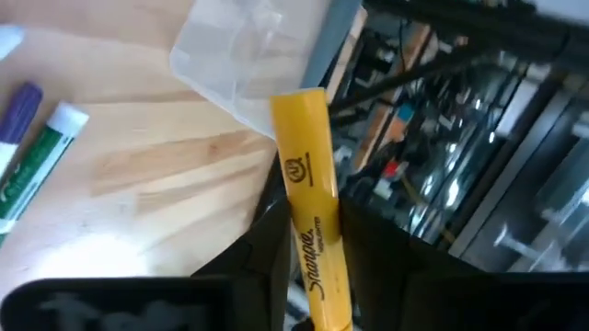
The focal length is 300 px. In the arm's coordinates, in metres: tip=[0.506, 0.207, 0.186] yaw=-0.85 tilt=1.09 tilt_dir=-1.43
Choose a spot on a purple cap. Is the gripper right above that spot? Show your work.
Purple cap: at (25, 101)
Where the gripper would land: (38, 62)
Offset right in the picture ≈ -0.020 m
Offset up in the picture ≈ -0.013 m
Picture right, in the arm's axes = (cos(yaw), sin(yaw)) = (cos(-0.85), sin(-0.85)) = (0.660, -0.751)
Picture up, in the arm's axes = (-sin(yaw), cos(yaw)) = (0.751, 0.660)
Move = offset right · picture right + offset up · picture up = -0.020 · (0.660, -0.751) + (-0.013) · (0.751, 0.660) = (-0.023, 0.006) m
Goal = tip + move = (0.506, 0.207) + (-0.023, 0.006) = (0.483, 0.213) m
Length of the move = √((-0.023)² + 0.006²) = 0.024 m
Lined up (within 0.02 m)? 0.024 ≥ 0.02, so no
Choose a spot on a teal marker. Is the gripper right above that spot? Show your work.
Teal marker: at (68, 119)
Where the gripper would land: (38, 62)
Offset right in the picture ≈ -0.009 m (measured in the arm's xy plane; from this camera angle, the point appears right of the landing spot)
Offset up in the picture ≈ -0.032 m
Picture right, in the arm's axes = (cos(yaw), sin(yaw)) = (cos(-0.85), sin(-0.85)) = (0.660, -0.751)
Picture up, in the arm's axes = (-sin(yaw), cos(yaw)) = (0.751, 0.660)
Move = offset right · picture right + offset up · picture up = -0.009 · (0.660, -0.751) + (-0.032) · (0.751, 0.660) = (-0.030, -0.014) m
Goal = tip + move = (0.506, 0.207) + (-0.030, -0.014) = (0.476, 0.193) m
Length of the move = √((-0.030)² + (-0.014)²) = 0.033 m
Lined up (within 0.02 m)? 0.033 ≥ 0.02, so no
